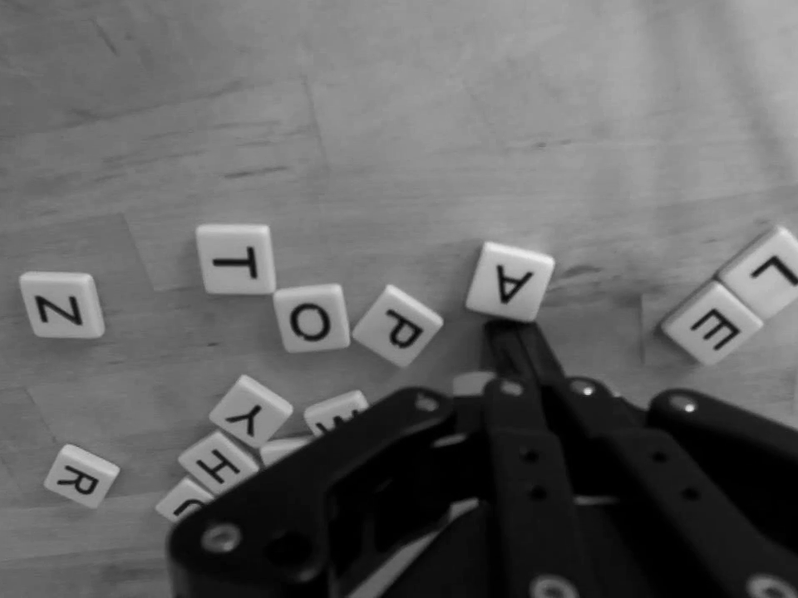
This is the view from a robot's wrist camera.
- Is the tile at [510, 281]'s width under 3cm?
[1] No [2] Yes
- [2]
